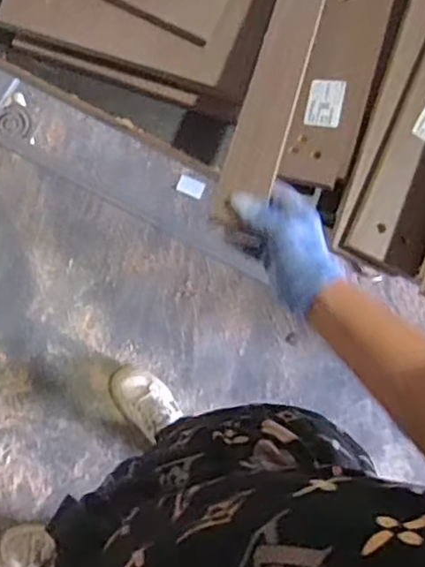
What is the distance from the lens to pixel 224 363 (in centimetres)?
129.0

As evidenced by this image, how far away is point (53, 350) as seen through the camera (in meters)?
1.252

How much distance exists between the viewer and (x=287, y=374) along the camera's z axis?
50.77 inches

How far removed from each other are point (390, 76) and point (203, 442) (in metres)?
0.451

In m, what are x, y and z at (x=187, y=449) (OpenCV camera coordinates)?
(-0.021, 0.127, 0.518)

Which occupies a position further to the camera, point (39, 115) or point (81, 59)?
point (39, 115)

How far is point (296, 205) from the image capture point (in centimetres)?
56.4

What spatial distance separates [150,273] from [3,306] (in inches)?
11.81

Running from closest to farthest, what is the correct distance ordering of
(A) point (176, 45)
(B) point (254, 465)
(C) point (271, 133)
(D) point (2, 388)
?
(B) point (254, 465) < (C) point (271, 133) < (A) point (176, 45) < (D) point (2, 388)

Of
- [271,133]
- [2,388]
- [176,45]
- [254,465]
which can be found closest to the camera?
[254,465]

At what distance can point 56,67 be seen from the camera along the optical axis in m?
0.680

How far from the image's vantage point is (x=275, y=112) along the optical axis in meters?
0.582

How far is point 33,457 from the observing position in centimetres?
123.2

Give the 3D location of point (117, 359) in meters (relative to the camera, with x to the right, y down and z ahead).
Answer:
(-0.190, 0.144, 1.262)

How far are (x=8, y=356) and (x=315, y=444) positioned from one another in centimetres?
85.2

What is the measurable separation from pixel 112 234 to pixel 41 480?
0.481 metres

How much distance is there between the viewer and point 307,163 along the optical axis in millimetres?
688

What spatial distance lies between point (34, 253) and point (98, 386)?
29.1 centimetres

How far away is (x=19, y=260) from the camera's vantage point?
4.100 ft

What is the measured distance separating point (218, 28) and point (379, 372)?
1.288ft

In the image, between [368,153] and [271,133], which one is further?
[368,153]

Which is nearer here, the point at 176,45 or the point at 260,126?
the point at 260,126

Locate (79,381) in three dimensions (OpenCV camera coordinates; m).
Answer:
(-0.262, 0.188, 1.256)
